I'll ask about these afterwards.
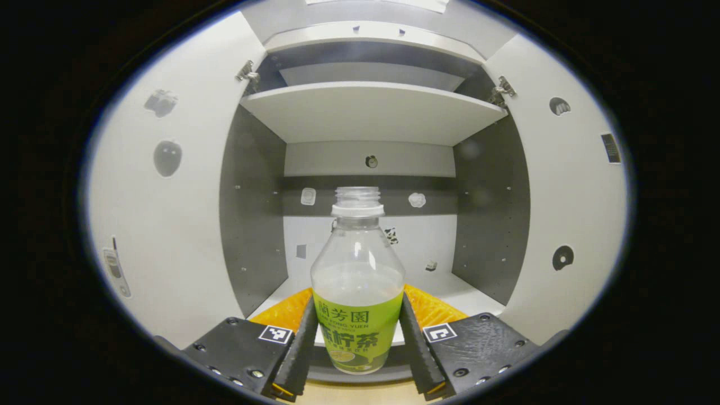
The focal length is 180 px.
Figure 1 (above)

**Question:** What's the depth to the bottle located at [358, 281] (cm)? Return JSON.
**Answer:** {"answer_cm": 8.6}

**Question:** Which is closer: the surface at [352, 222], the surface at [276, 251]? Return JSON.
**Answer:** {"answer": "surface at [352, 222]"}

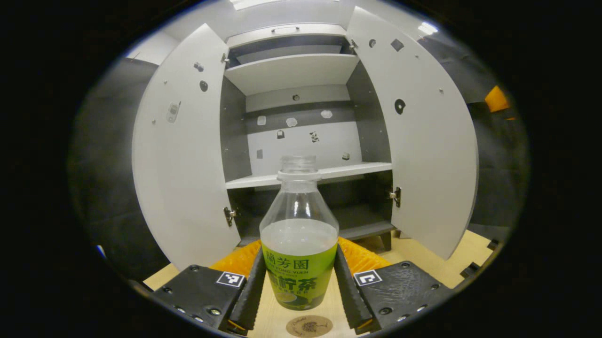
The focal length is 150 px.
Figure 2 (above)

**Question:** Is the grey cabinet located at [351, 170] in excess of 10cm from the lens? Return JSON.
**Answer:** {"answer": true}

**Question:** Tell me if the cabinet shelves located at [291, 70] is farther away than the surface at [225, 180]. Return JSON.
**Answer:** {"answer": true}

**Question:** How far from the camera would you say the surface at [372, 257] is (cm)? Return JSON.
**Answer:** {"answer_cm": 8.6}

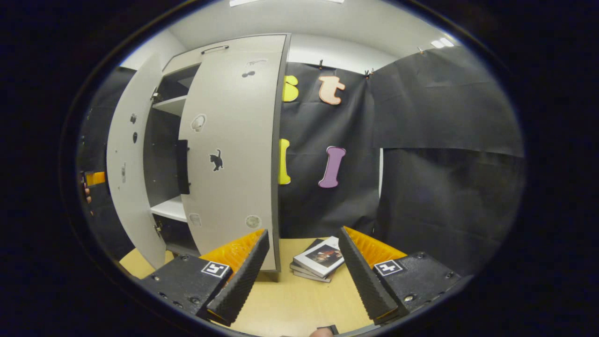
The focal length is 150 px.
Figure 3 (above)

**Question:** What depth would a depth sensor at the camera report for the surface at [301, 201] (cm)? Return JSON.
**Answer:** {"answer_cm": 94.0}

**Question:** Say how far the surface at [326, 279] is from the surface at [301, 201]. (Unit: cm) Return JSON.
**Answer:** {"answer_cm": 56.6}

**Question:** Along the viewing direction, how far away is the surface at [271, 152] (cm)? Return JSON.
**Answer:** {"answer_cm": 35.9}

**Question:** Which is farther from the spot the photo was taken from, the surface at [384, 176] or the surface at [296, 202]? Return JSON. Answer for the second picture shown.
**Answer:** {"answer": "surface at [384, 176]"}

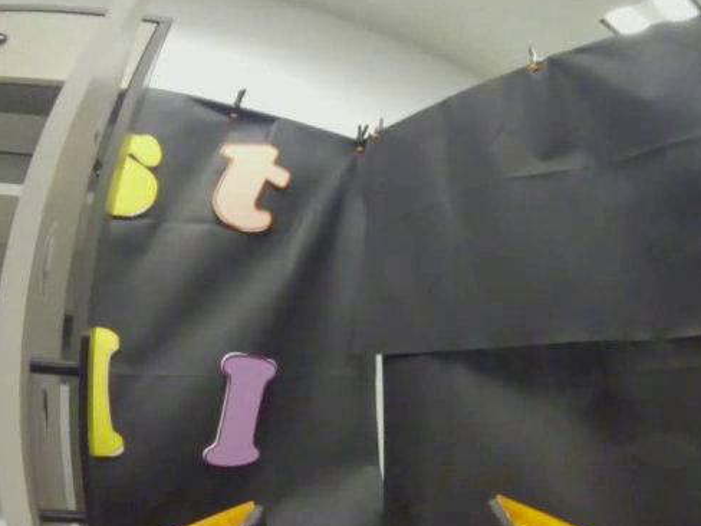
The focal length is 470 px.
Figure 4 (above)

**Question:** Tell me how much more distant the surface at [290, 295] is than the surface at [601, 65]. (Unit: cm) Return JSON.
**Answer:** {"answer_cm": 37.6}

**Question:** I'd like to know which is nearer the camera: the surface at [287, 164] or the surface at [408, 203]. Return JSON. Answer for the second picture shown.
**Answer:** {"answer": "surface at [287, 164]"}

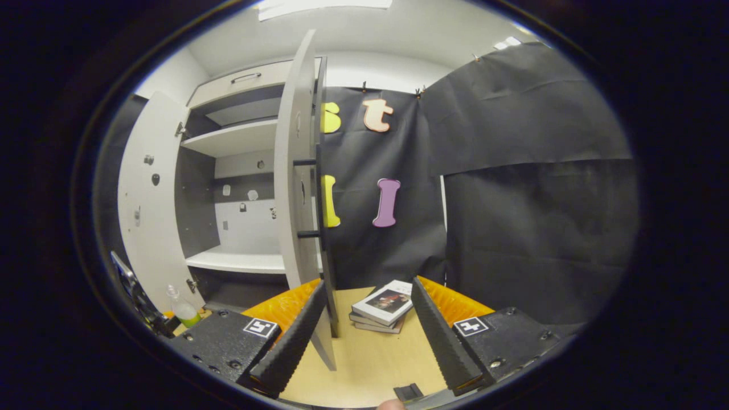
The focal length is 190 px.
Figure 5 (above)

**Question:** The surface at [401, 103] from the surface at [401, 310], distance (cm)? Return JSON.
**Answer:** {"answer_cm": 130.5}

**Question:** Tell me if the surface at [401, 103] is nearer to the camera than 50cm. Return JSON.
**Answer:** {"answer": false}

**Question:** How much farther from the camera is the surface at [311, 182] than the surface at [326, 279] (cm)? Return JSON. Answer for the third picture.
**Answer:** {"answer_cm": 46.4}

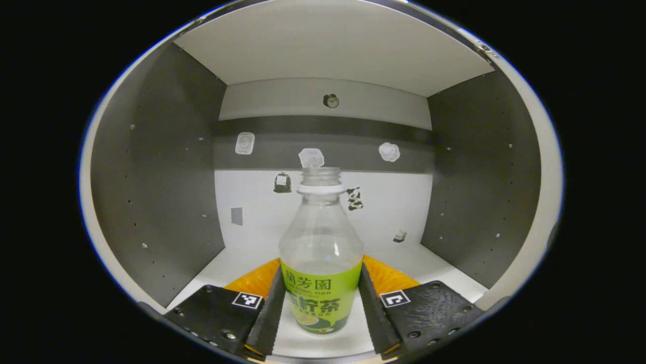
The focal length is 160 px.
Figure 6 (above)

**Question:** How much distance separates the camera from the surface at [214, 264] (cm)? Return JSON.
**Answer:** {"answer_cm": 22.8}

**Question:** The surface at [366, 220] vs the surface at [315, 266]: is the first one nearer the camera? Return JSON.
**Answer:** {"answer": false}

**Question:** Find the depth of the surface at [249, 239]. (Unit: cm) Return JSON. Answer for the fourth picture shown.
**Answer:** {"answer_cm": 111.5}

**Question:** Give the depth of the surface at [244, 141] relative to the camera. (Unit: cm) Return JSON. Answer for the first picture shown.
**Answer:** {"answer_cm": 24.4}

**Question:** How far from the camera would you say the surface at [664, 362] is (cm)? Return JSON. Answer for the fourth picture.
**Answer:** {"answer_cm": 55.7}

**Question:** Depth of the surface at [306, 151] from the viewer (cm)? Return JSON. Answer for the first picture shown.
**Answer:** {"answer_cm": 44.2}

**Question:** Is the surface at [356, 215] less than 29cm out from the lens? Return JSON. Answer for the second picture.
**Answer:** {"answer": false}

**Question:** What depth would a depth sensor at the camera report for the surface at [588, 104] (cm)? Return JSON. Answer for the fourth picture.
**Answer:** {"answer_cm": 74.7}

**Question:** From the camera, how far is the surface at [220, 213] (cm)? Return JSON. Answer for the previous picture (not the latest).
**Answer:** {"answer_cm": 60.2}

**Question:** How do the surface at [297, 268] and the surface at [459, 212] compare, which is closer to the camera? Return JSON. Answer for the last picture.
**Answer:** {"answer": "surface at [297, 268]"}

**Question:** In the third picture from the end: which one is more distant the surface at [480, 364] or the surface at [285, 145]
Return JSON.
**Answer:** {"answer": "surface at [285, 145]"}

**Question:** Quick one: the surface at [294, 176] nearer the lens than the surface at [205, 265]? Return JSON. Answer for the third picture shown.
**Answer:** {"answer": false}

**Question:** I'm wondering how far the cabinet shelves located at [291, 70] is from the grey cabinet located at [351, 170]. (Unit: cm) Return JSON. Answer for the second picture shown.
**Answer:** {"answer_cm": 46.9}

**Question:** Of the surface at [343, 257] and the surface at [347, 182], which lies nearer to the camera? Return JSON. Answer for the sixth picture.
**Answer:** {"answer": "surface at [343, 257]"}

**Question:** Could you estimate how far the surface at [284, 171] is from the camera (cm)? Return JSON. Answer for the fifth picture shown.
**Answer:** {"answer_cm": 17.5}

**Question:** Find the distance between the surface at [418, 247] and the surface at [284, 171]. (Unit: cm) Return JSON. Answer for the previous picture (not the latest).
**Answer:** {"answer_cm": 99.5}

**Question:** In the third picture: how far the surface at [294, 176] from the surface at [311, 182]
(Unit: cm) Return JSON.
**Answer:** {"answer_cm": 11.9}

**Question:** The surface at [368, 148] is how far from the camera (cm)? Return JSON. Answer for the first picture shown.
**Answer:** {"answer_cm": 44.8}

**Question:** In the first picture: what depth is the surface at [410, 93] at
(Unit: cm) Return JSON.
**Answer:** {"answer_cm": 22.6}

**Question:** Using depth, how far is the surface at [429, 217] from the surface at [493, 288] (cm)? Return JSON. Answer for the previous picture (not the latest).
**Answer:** {"answer_cm": 60.1}

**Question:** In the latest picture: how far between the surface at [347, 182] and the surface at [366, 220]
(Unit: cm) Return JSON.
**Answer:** {"answer_cm": 9.8}

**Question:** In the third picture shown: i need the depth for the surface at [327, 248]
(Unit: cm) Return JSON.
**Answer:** {"answer_cm": 59.3}

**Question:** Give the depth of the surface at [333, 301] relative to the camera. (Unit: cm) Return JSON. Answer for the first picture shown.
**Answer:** {"answer_cm": 8.3}

